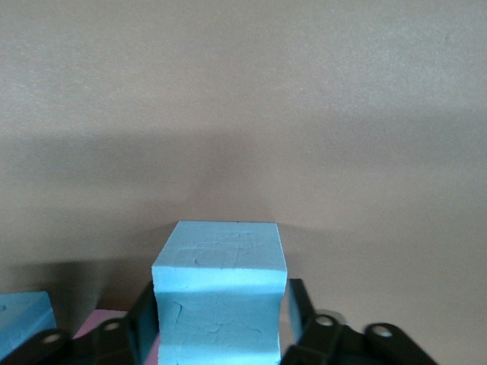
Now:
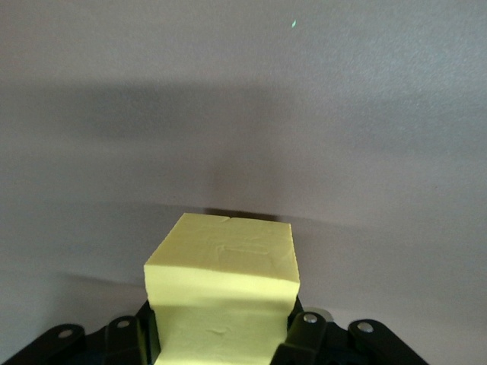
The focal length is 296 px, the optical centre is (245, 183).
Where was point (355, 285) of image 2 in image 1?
[376, 169]
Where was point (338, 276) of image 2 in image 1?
[357, 160]
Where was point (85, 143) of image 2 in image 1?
[61, 36]
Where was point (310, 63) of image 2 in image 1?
out of view
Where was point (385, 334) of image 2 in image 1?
on the gripper
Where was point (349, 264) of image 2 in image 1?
[367, 144]
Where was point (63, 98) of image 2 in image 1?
out of view
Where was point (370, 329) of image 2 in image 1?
on the gripper
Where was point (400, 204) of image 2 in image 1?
[412, 65]
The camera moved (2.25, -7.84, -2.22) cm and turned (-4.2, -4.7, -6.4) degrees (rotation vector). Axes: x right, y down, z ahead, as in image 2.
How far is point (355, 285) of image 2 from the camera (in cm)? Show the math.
In image 1: (376, 169)
Lens distortion: small
Corrected for the turn = (376, 169) rotated by (4.2, 4.7, 6.4) degrees = (409, 163)
Disparity in y = 163 - 285 = -122 px
Pixels from centre = 163 - 183 = -20 px
Depth = (focal length * move down - pixels from centre * move ahead) / disparity = (296 * (-7.84) - (-20) * (-2.22)) / (-122) = (-2320.64 - 44.4) / (-122) = -2365.04 / (-122) = 19.4 cm
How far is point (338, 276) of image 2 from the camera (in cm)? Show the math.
In image 1: (357, 160)
Lens distortion: small
Corrected for the turn = (357, 160) rotated by (4.2, 4.7, 6.4) degrees = (390, 151)
Disparity in y = 151 - 276 = -125 px
Pixels from centre = 151 - 183 = -32 px
Depth = (focal length * move down - pixels from centre * move ahead) / disparity = (296 * (-7.84) - (-32) * (-2.22)) / (-125) = (-2320.64 - 71.04) / (-125) = -2391.68 / (-125) = 19.1 cm
